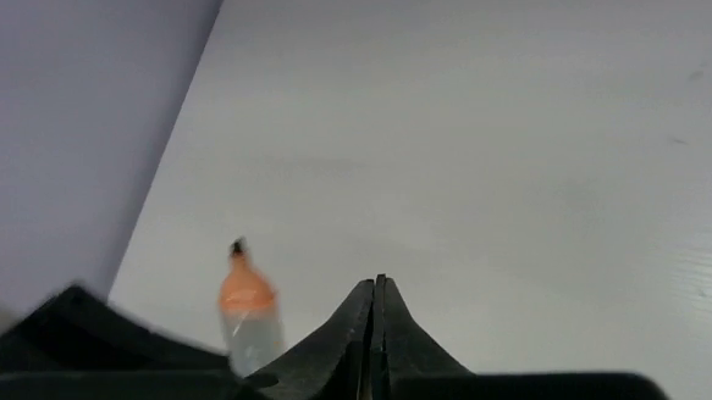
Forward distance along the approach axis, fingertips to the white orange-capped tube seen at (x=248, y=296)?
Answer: That'd be 1.7 cm.
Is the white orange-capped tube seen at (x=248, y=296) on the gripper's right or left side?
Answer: I'm going with left.
